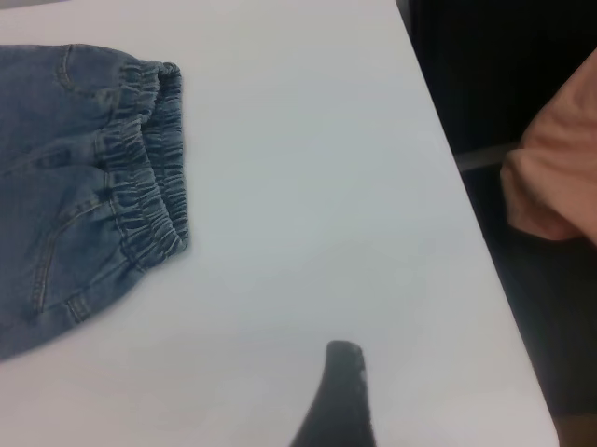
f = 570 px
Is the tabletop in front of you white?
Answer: Yes, it's white.
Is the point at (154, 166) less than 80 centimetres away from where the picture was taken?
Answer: yep
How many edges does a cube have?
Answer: 12 edges
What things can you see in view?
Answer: I can see a blue denim garment, a white tabletop, a dark blurry shape at the bottom edge and a peach-coloured shape on the right.
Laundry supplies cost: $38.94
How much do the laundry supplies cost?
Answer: The laundry supplies cost $38.94.
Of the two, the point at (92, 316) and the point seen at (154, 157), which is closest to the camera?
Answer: point at (92, 316)
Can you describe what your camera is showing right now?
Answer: A folded or laid-out blue denim garment with gathered elastic edges lies at the left of a white tabletop, with a dark blurry shape at the bottom and a peach-coloured shape over a dark area at the right.
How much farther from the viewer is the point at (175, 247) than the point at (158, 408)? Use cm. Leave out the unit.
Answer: 6.5
